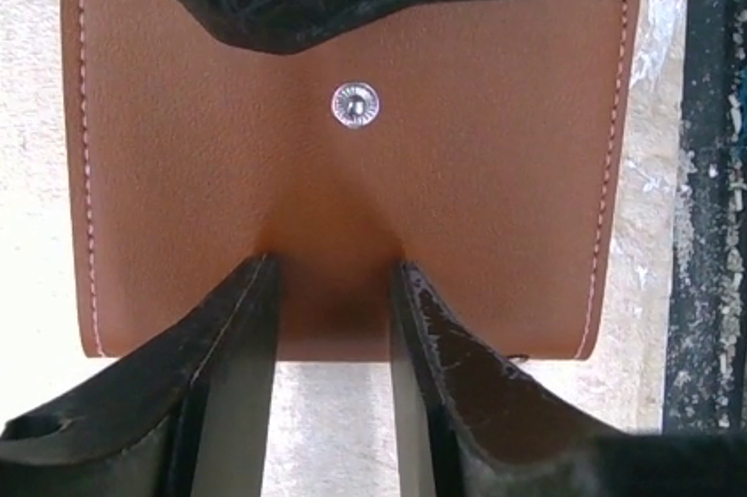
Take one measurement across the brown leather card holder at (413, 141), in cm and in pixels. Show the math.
True span ≈ 10.5 cm
Edges: (69, 152), (617, 163)
Span in pixels = √((617 - 69)² + (163 - 152)²) = 548 px
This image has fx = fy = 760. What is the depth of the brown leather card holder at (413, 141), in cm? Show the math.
Distance = focal length × true span / span in pixels = 760 × 10.5 / 548 = 14.6 cm
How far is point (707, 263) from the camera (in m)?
0.17
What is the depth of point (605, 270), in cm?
15.6
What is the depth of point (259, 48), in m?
0.10
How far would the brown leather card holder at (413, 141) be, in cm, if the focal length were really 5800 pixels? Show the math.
Distance = focal length × true span / span in pixels = 5800 × 10.5 / 548 = 111.1 cm
